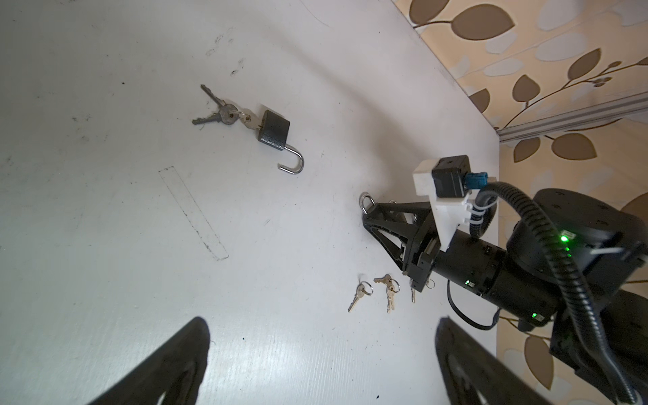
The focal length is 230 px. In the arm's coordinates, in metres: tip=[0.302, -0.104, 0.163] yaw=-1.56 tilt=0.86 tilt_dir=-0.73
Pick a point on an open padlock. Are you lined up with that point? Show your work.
Open padlock: pixel (274, 130)
Going straight down, the gripper lands at: (220, 277)
Gap right in the image ≈ 0.043 m
Gap up in the image ≈ 0.141 m
Image right, in the arm's axes = (cos(yaw), sin(yaw)) = (cos(-1.56), sin(-1.56)) = (0.011, -1.000)
Image up, in the arm's axes = (-sin(yaw), cos(yaw)) = (1.000, 0.011)
Move = gap right * image right + gap up * image up = 0.043 * (0.011, -1.000) + 0.141 * (1.000, 0.011) = (0.141, -0.041) m
New position = tip + move = (0.302, -0.104) + (0.141, -0.041) = (0.443, -0.145) m
Length of the move = sqrt(0.141^2 + (-0.041)^2) = 0.147 m
Lined up (within 0.02 m)? 0.147 >= 0.02, so no
